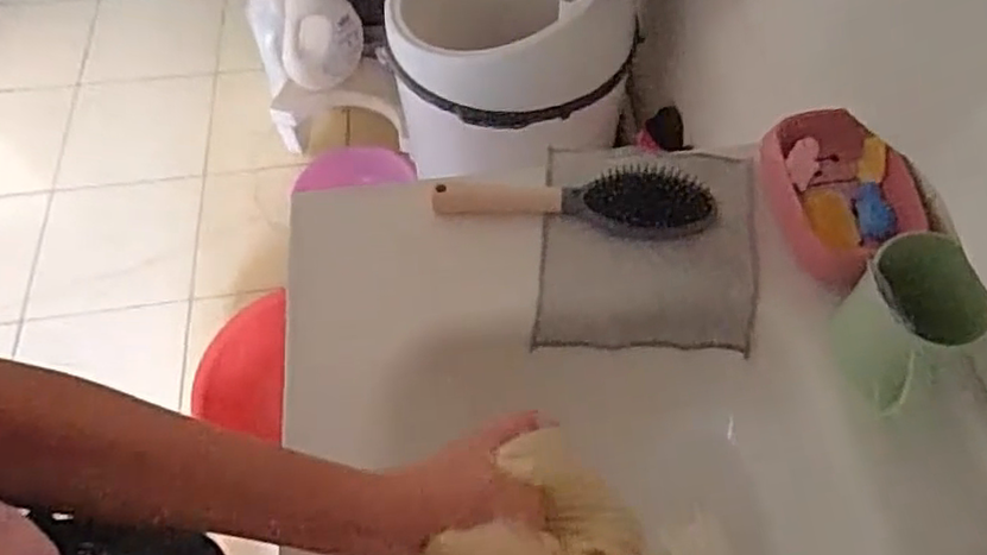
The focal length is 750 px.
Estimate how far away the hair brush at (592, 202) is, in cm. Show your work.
Opposite edges: (430, 202), (716, 202)
True size parallel to the image plane: about 23.7 cm
Apparent size = 716 - 430 = 286 px
Distance from the camera = focal length * true size / apparent size = 750 * 23.7 / 286 = 62.2 cm
